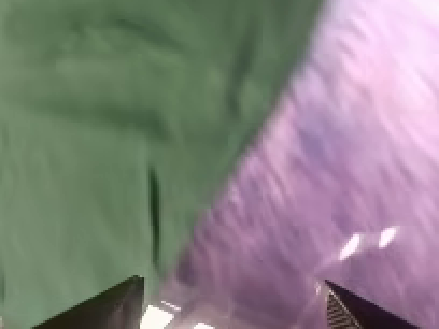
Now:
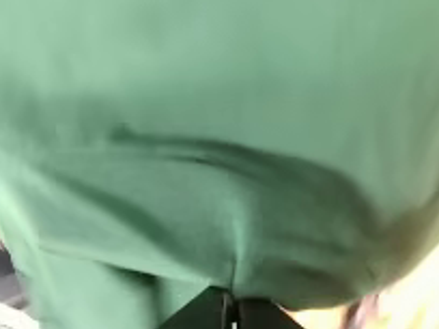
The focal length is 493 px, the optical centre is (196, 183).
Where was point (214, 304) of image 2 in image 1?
on the gripper
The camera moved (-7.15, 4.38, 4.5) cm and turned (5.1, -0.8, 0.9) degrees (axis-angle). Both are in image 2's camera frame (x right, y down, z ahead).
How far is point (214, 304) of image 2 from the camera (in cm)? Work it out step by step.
Match in image 1: it moves with the camera, so can't triangulate
Depth ~ 13.5 cm
